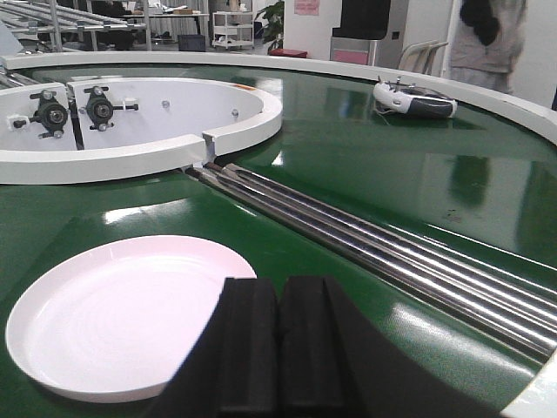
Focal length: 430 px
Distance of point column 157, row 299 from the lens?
0.366 meters

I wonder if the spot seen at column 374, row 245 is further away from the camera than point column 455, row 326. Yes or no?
Yes

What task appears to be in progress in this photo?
The gripper appears to be approaching a pale pink dish on a green surface, possibly to pick it up.

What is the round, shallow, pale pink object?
It appears to be a plate or shallow dish.

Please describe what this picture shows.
The picture shows a dark gripper above a glossy green surface that holds a pale pink dish, a set of parallel metal bars, and a curved white rim, with further items in the background.

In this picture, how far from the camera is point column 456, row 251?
0.448 meters

